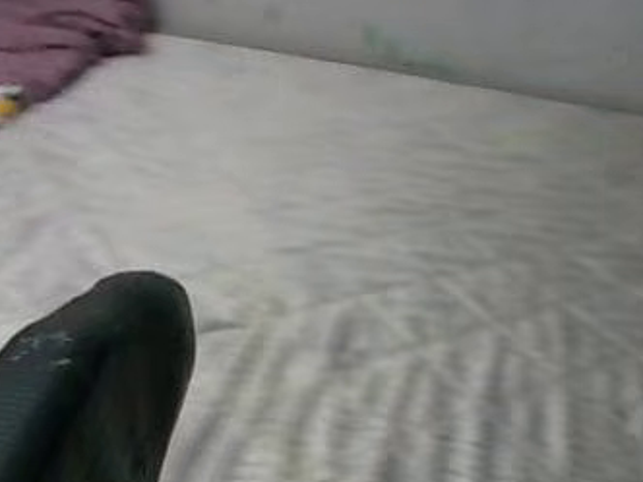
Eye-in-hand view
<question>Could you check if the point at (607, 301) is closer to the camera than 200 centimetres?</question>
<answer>Yes</answer>
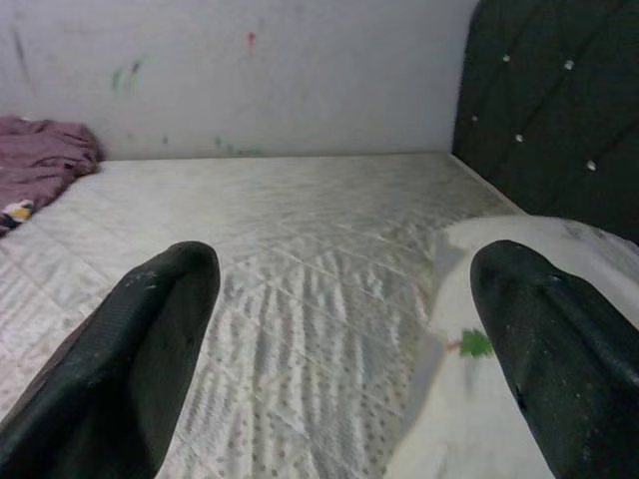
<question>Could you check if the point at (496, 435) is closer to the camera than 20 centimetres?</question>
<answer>No</answer>
